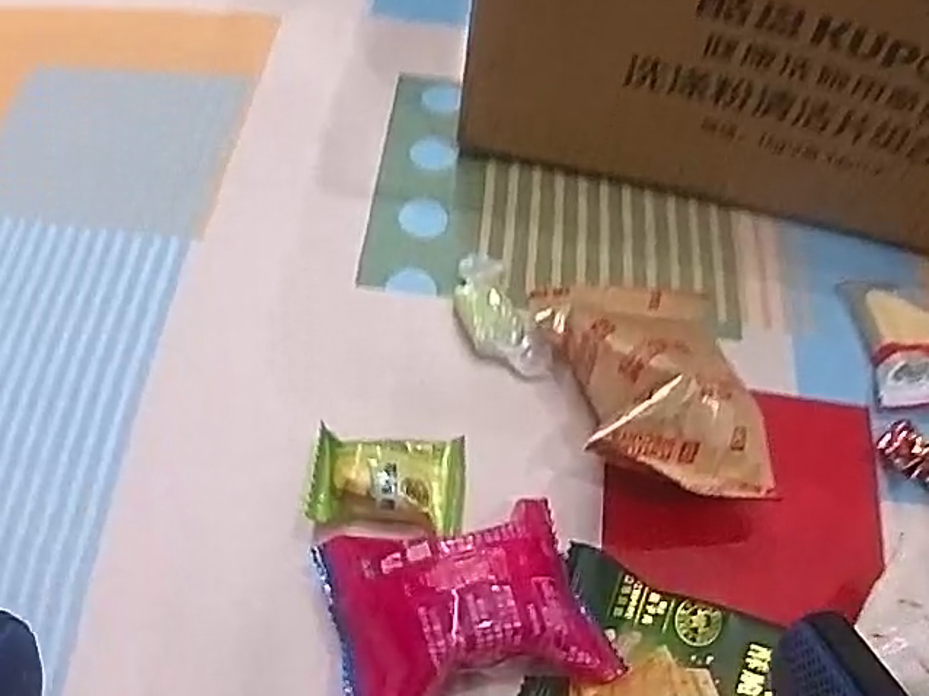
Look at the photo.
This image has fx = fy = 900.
Seen from the camera, the pink packet near <420, 612> lies at a depth of twenty-one centimetres.
Width-wise, the orange packet near <663, 389> comes in at four centimetres.
